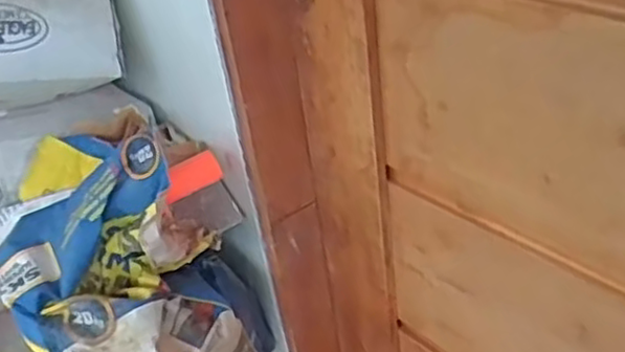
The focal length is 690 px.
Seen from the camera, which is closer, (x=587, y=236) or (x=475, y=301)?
(x=587, y=236)

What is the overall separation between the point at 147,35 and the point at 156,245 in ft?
0.836

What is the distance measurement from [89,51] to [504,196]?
1.496 ft

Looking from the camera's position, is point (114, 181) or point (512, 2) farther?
point (114, 181)

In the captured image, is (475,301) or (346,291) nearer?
(475,301)

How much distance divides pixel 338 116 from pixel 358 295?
0.249 metres

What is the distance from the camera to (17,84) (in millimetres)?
715

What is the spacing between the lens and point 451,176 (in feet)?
2.051

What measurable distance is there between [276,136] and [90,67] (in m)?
0.211

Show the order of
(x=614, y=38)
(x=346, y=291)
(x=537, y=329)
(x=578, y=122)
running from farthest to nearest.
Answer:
(x=346, y=291), (x=537, y=329), (x=578, y=122), (x=614, y=38)

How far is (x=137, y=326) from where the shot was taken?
657 mm

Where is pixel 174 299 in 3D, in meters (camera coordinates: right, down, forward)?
(-0.144, 0.129, 0.713)

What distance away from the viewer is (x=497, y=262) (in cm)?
62.6

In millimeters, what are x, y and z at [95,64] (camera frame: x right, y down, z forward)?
(-230, -116, 757)

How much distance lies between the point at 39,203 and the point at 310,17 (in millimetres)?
338

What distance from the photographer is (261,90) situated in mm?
702

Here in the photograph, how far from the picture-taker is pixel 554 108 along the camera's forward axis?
1.631ft

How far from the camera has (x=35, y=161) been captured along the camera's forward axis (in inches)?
29.25

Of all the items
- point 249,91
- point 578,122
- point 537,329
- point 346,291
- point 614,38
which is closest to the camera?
point 614,38

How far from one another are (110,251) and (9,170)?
5.56 inches

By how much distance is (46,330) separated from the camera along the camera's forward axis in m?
0.675

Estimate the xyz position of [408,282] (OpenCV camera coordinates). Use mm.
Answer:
(107, 119, 755)

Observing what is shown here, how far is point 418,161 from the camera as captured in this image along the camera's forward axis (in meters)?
0.653
